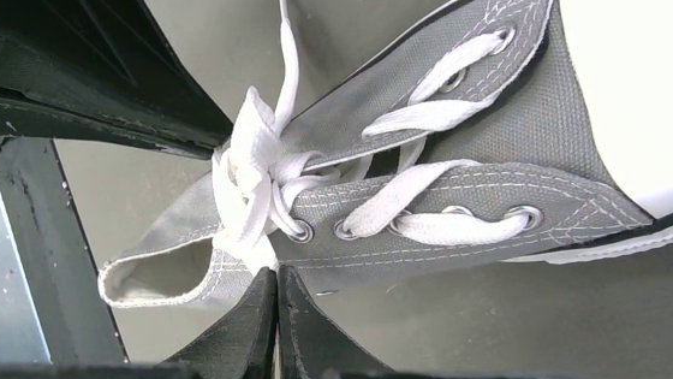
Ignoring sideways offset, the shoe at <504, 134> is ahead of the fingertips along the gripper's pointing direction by 1.7 centimeters.
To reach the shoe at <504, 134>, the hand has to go right.
